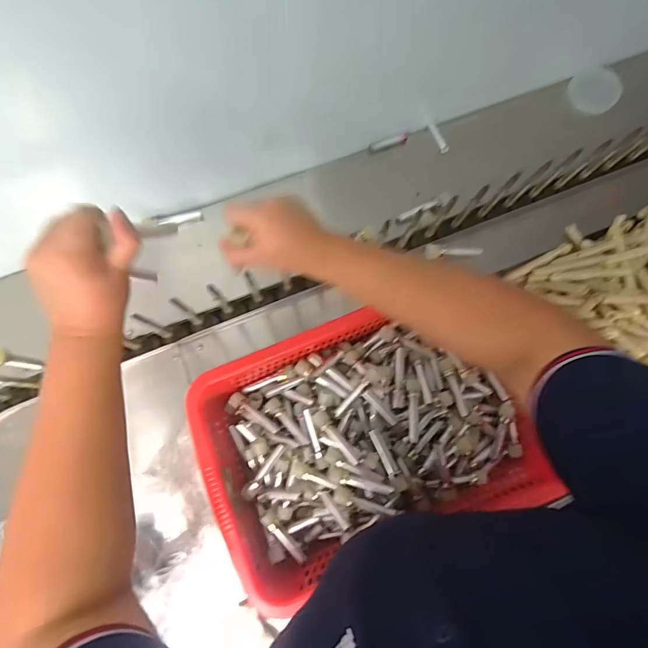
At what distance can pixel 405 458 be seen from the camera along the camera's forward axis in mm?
635

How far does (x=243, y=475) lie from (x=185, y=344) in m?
0.230

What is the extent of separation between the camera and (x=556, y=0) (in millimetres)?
1342

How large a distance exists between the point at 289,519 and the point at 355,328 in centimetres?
33.1

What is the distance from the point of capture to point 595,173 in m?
0.690

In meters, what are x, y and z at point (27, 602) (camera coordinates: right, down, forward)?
(-0.214, 0.201, 0.290)

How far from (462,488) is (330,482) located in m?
0.216

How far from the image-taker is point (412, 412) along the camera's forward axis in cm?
63.0

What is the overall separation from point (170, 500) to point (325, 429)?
244 millimetres

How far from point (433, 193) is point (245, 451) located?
1.785 feet

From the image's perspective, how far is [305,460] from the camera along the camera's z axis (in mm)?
637

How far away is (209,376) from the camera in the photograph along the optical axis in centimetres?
61.2

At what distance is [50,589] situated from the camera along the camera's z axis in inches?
11.80

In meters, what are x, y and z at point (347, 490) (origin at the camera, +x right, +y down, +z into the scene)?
(0.035, 0.252, 0.610)

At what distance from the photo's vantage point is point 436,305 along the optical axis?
410 mm

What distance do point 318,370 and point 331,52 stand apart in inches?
26.27

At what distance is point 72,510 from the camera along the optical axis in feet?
1.047

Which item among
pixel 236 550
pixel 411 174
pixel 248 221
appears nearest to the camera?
pixel 248 221

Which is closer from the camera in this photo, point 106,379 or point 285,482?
point 106,379

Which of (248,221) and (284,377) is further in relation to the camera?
(284,377)

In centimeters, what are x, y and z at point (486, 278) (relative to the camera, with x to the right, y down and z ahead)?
(16.5, -4.6, 40.8)

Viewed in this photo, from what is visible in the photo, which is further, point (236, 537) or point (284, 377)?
point (284, 377)

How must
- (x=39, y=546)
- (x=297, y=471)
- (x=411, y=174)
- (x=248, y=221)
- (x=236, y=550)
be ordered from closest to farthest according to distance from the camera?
(x=39, y=546) < (x=248, y=221) < (x=236, y=550) < (x=297, y=471) < (x=411, y=174)
